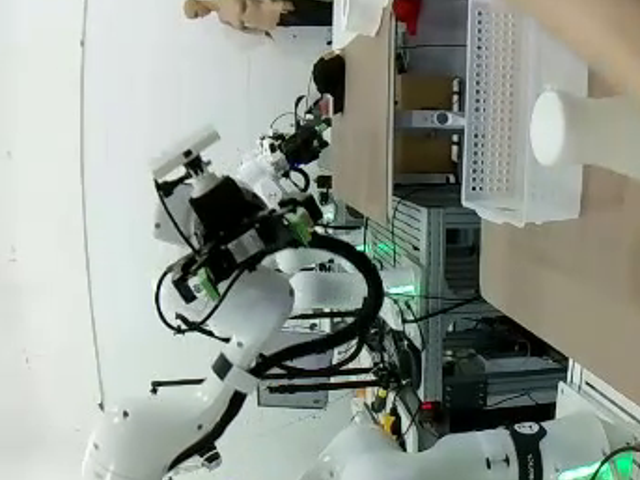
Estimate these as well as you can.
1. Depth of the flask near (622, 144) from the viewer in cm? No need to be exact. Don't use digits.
Forty-seven centimetres
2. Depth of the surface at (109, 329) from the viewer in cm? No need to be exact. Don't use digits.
Four hundred ten centimetres
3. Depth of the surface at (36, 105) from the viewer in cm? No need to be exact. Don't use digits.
Three hundred eighty-five centimetres
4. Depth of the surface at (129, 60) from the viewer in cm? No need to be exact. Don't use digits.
Three hundred eighty-seven centimetres
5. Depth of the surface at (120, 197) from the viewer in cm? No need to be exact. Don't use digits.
Four hundred centimetres
